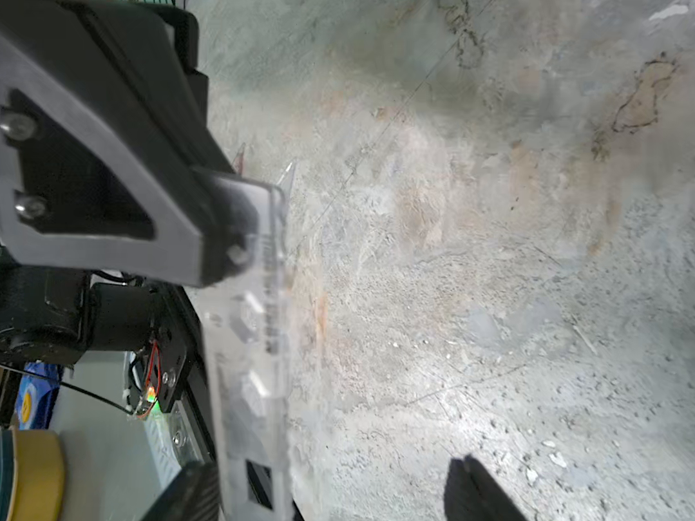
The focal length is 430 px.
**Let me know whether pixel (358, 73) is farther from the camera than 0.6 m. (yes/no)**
No

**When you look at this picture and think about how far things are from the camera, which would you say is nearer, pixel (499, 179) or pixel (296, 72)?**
Pixel (499, 179)

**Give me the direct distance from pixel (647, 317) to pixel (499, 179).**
0.074 m

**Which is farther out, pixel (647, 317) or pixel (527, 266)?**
Pixel (527, 266)

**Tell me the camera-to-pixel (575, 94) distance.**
0.174 m

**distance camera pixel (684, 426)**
0.144 m

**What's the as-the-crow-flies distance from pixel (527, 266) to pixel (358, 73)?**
0.152 m

